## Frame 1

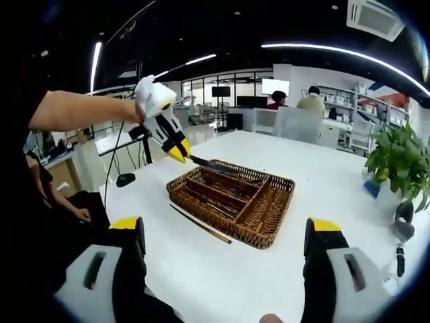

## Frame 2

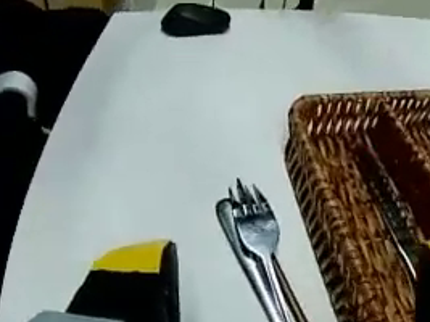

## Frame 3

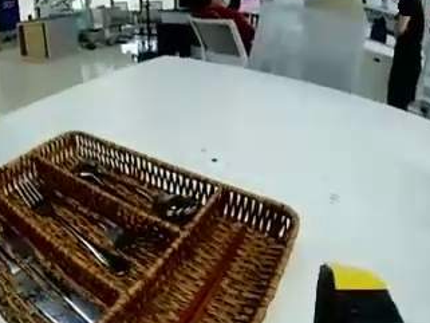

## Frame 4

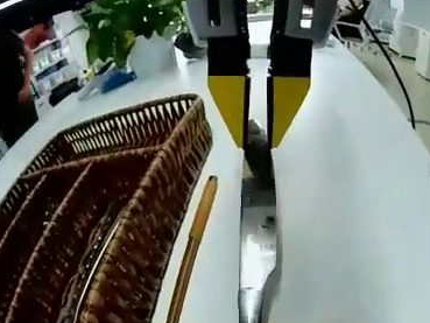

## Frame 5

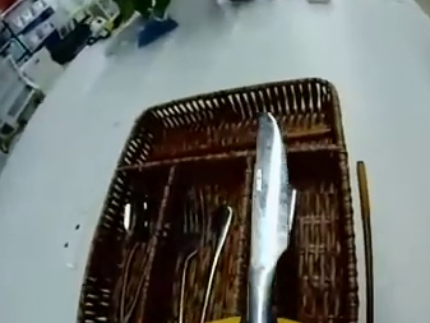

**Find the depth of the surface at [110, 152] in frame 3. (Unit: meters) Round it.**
0.38

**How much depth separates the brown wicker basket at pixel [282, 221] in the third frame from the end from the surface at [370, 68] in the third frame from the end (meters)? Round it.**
1.93

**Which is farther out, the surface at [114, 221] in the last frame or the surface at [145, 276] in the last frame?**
surface at [114, 221] in the last frame

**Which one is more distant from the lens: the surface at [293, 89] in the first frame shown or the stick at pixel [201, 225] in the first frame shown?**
surface at [293, 89] in the first frame shown

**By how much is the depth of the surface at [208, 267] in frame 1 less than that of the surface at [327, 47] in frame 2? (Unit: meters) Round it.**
0.20

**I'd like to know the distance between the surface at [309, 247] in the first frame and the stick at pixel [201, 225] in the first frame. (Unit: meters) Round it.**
0.32

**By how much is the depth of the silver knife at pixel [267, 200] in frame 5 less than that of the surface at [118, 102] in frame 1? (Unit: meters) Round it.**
0.11

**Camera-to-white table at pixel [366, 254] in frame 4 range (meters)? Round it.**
0.13

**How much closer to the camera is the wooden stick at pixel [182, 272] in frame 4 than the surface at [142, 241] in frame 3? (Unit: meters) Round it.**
0.15

